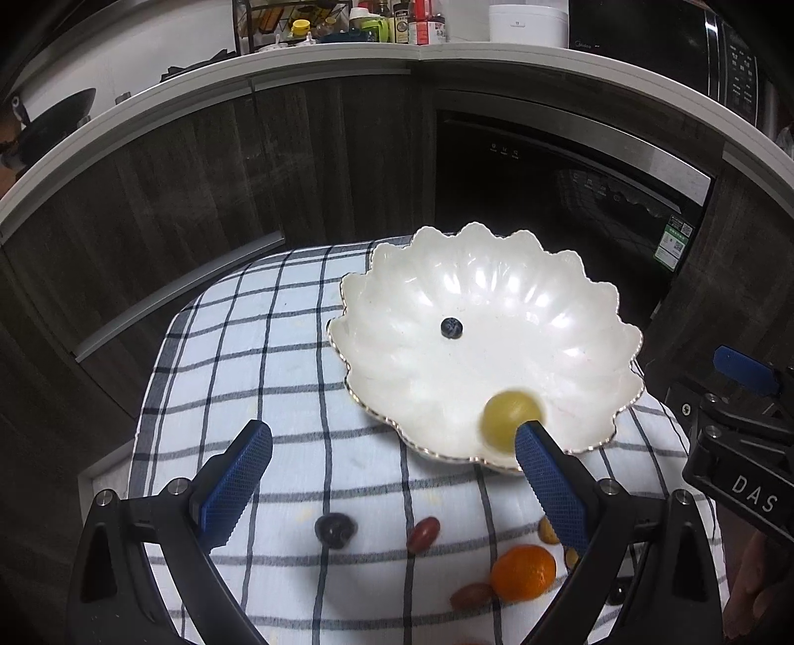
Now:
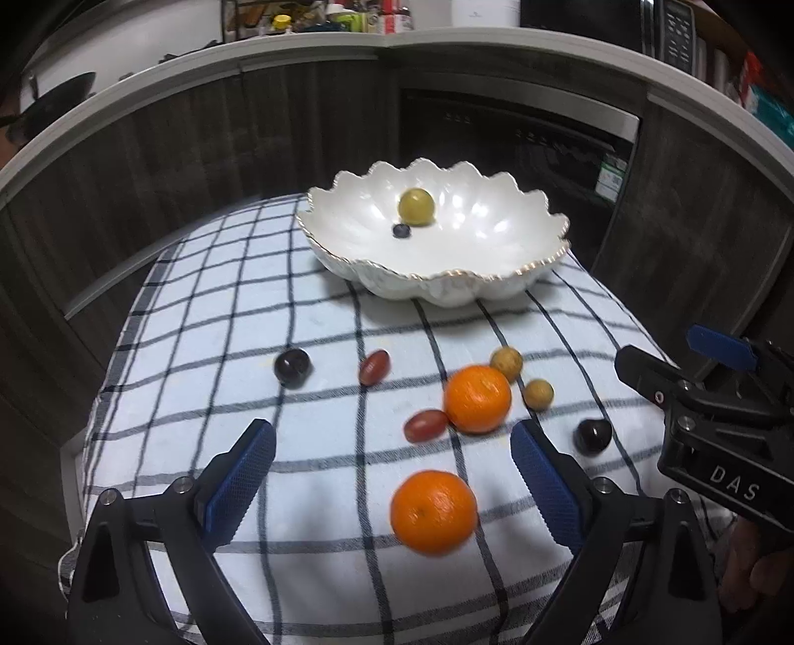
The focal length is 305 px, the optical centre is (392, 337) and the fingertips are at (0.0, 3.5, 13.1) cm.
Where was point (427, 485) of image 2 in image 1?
out of view
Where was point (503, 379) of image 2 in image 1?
[550, 564]
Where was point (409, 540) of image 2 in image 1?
out of view
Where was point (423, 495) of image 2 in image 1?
out of view
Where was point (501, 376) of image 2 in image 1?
[548, 559]
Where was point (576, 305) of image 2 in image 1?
[632, 433]
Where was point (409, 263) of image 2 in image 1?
[461, 382]
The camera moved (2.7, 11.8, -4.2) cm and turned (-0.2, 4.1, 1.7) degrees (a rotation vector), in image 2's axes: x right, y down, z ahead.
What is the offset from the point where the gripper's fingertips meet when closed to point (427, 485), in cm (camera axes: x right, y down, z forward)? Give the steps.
Match in image 1: out of view, so can't triangulate
Depth ≈ 14.2 cm
Right of the camera ≈ 1.8 cm
Down from the camera ≈ 7.5 cm
From the fingertips = (right, down, depth) - fingertips = (1.8, 7.5, 14.2) - (0.0, 3.5, 13.1) = (1.8, 4.0, 1.1) cm
Is that point where the fingertips would close? no
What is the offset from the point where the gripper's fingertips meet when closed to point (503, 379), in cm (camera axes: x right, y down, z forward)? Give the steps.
Match in image 1: (550, 564)
Lens distortion: too large to triangulate
Depth ≈ 18.8 cm
Right of the camera ≈ 7.2 cm
Down from the camera ≈ 2.7 cm
From the fingertips = (right, down, depth) - fingertips = (7.2, 2.7, 18.8) - (0.0, 3.5, 13.1) = (7.2, -0.8, 5.7) cm
Is that point where the fingertips would close? no
